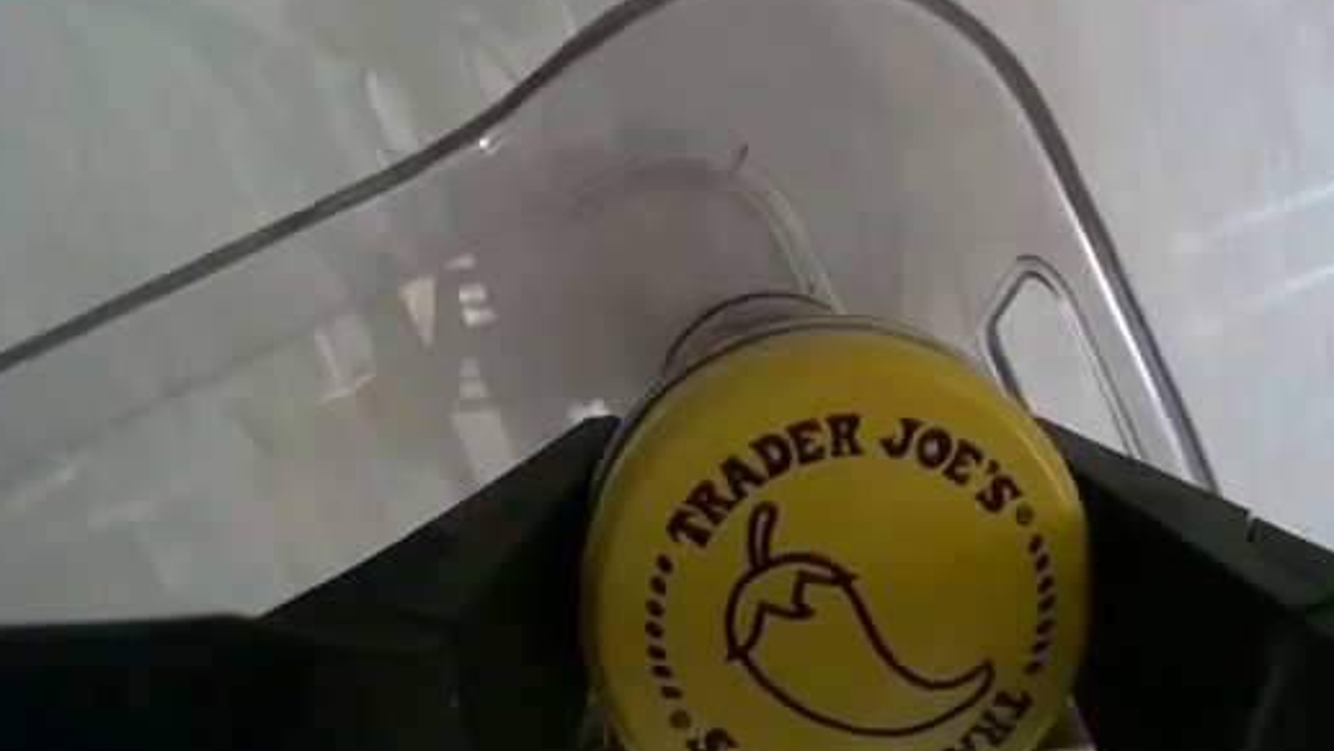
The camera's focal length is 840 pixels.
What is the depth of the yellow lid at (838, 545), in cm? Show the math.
True size ≈ 4.7 cm
Edge pixels: (588, 548), (1084, 544)
Apparent size = √((1084 − 588)² + (548 − 544)²) = 496 px
Distance from the camera = focal length × true size / apparent size = 840 × 4.7 / 496 = 8.0 cm
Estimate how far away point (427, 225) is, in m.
0.19
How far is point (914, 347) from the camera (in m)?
0.08
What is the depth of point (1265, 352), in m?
0.22
